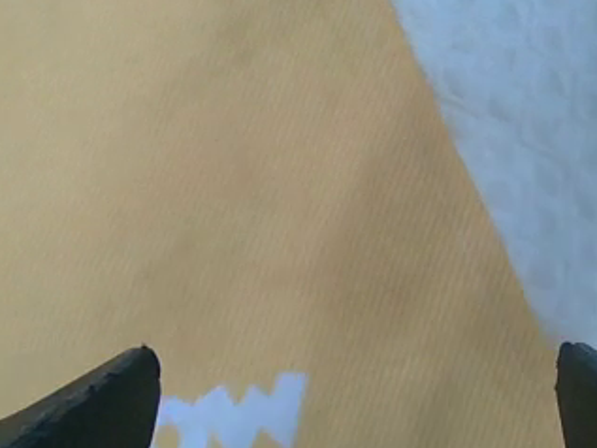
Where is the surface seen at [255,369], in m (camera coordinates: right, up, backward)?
(-0.012, -0.044, -0.223)

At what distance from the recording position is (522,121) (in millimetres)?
213

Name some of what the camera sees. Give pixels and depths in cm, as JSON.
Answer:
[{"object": "pillowcase", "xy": [68, 117], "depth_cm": 24.2}]

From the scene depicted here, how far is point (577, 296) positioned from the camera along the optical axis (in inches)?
8.19

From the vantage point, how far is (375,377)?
0.708 feet

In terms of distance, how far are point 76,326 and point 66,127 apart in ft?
0.205

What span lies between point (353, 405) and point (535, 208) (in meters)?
0.080

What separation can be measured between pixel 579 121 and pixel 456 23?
0.048m

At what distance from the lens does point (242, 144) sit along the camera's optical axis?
23.3 centimetres

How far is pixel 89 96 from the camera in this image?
242mm

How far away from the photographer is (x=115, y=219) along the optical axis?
236 millimetres

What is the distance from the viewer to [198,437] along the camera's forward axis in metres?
0.222

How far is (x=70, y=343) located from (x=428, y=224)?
4.48 inches

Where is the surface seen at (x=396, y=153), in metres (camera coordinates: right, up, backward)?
(0.030, 0.021, -0.223)

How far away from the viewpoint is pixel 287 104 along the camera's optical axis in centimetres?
23.1
